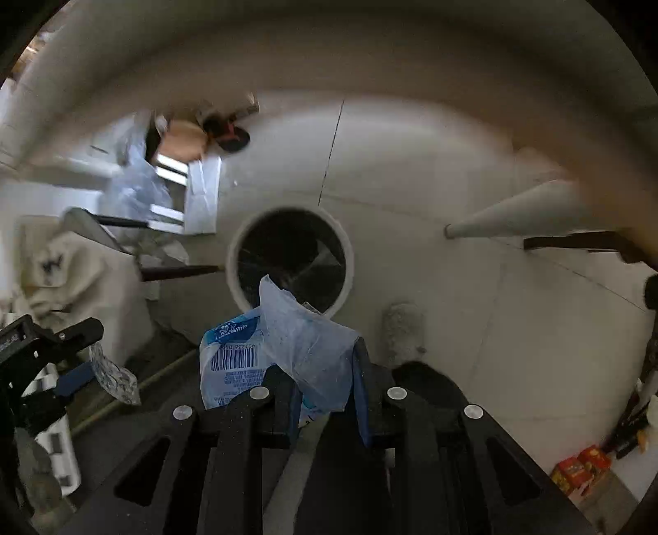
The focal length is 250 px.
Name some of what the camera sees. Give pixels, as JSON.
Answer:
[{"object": "wrapper", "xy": [304, 350]}]

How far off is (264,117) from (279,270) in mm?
541

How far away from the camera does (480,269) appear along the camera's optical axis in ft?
2.163

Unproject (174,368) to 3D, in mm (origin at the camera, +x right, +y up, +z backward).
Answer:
(-431, -258, -607)

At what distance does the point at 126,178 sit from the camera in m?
0.586

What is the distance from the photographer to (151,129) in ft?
1.943

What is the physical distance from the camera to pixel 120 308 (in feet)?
1.207

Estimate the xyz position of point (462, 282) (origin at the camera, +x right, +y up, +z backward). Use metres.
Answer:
(0.407, -0.012, -0.671)

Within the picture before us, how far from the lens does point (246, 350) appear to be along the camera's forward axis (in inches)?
5.41

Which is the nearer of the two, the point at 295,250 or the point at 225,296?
the point at 295,250

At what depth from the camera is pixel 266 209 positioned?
480mm

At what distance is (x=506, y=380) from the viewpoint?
0.659m

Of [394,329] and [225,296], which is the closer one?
[394,329]

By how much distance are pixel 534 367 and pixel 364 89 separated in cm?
112.0

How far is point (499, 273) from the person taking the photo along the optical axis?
2.131 ft

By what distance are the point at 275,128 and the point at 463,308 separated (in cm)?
82.1

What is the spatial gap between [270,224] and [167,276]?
10.74 inches
